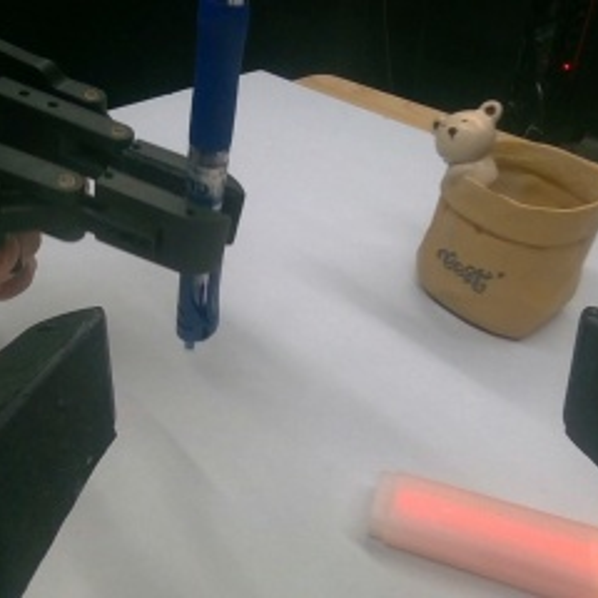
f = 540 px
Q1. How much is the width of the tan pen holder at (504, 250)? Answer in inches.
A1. Around 2.9 inches

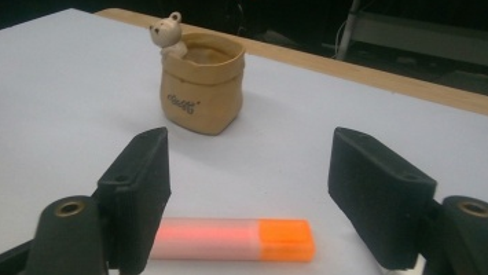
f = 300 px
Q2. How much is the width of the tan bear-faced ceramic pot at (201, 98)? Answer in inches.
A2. Around 3.0 inches

